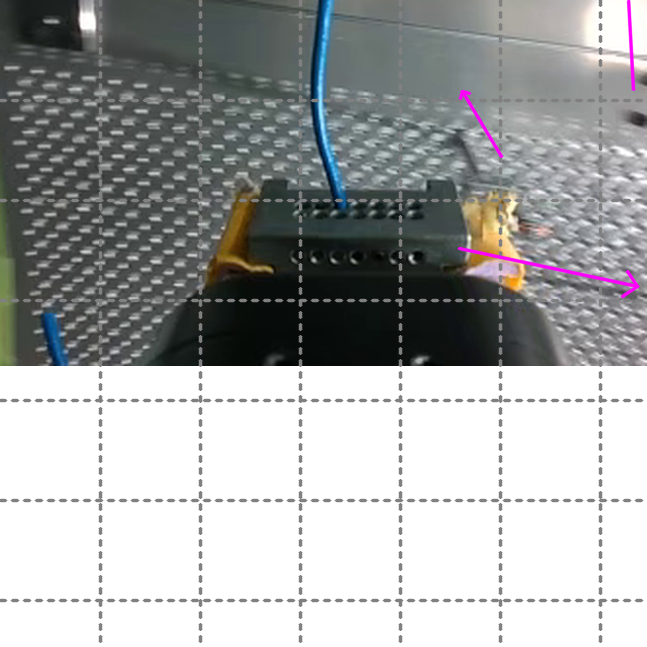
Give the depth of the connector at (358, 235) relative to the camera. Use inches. Looks like 4.4 inches.
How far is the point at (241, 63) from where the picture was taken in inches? Depth: 17.6 inches.
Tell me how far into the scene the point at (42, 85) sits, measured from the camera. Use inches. Its depth is about 18.4 inches.
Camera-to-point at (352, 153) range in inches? The point at (352, 153) sits about 18.2 inches away.
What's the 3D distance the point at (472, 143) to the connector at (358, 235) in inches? Around 14.1 inches, point to point.
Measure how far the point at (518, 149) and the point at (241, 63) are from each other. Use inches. 8.8 inches
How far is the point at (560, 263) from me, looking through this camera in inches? 18.8 inches.
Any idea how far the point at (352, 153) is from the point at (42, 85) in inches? It's about 9.7 inches.
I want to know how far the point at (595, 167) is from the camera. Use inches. Close to 17.6 inches.
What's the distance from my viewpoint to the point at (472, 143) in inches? The point at (472, 143) sits about 17.7 inches away.
